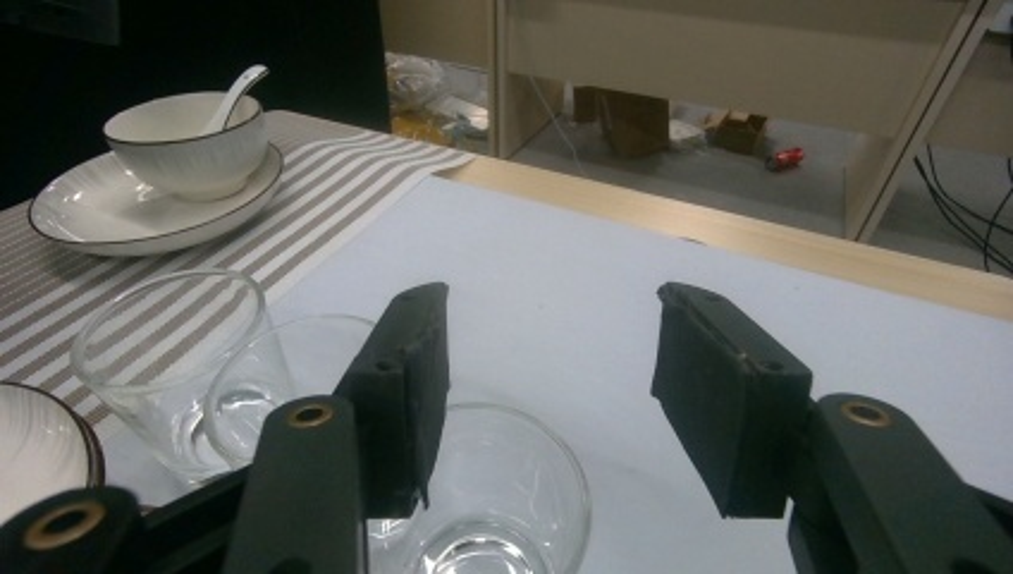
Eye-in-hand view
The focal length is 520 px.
Width across the bowl, please. Answer in cm. -> 10.2 cm
From the camera's point of view, which is nearer: the spoon or the bowl? -> the bowl
